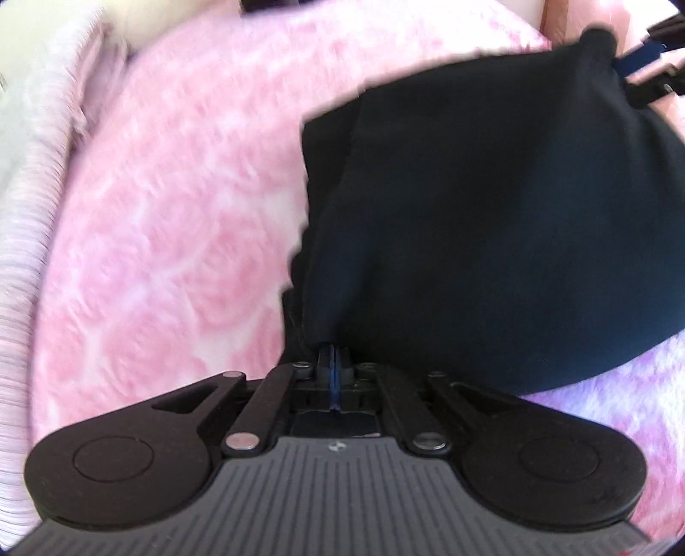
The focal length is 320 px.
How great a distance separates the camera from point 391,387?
0.089 metres

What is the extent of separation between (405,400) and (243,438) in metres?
0.042

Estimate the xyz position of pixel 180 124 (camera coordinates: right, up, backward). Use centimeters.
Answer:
(-23.1, 21.9, -37.3)

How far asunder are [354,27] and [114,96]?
27.96 inches

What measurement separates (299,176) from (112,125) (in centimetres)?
58.5

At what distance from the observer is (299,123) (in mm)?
285

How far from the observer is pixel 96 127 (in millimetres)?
542

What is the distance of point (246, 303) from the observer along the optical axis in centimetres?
23.3

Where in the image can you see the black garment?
(492, 221)

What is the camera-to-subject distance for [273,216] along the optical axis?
254 mm

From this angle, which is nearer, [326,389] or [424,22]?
[326,389]

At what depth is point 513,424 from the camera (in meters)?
0.061

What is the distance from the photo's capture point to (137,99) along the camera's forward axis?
506 mm

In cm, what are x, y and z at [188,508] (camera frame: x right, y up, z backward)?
(-2.6, -3.9, -3.9)

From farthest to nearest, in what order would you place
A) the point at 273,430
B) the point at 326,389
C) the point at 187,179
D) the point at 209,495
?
the point at 187,179, the point at 326,389, the point at 273,430, the point at 209,495

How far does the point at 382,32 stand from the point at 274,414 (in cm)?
40.8

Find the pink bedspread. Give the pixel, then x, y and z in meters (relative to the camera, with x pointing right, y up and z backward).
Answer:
[171, 221], at (-0.180, 0.060, -0.298)

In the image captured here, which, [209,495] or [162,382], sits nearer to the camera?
[209,495]

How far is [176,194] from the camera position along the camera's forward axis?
311 millimetres
